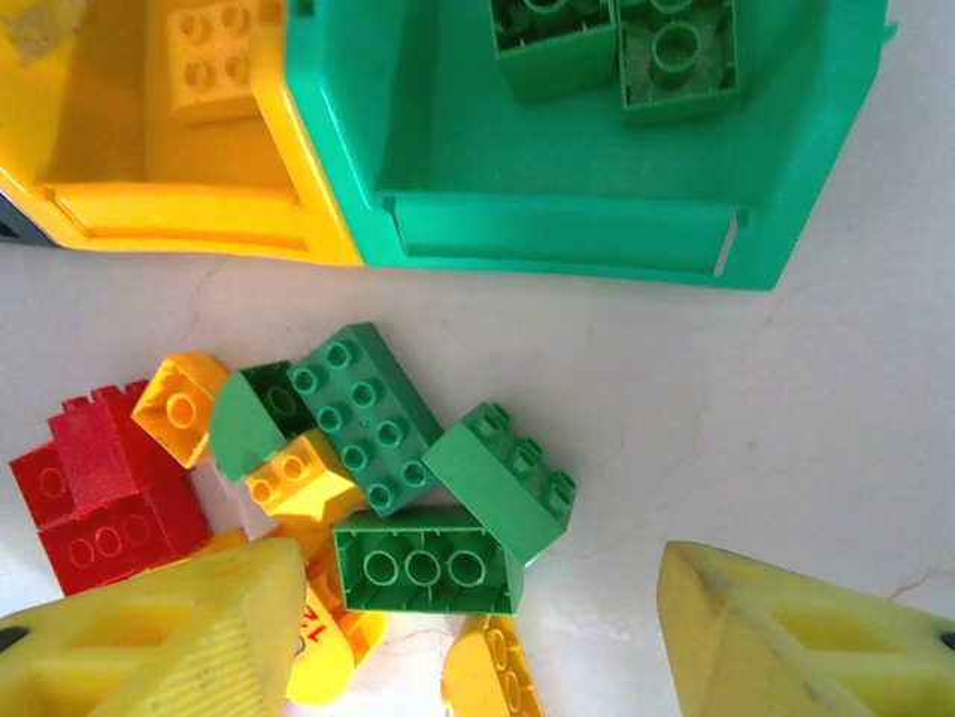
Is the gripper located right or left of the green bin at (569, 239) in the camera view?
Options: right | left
left
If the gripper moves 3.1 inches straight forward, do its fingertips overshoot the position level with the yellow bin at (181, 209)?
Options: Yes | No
No
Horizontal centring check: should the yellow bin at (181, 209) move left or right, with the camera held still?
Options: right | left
right
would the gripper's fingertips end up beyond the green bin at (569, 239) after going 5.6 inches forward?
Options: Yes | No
Yes
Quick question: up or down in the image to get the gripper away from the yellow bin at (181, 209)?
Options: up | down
down
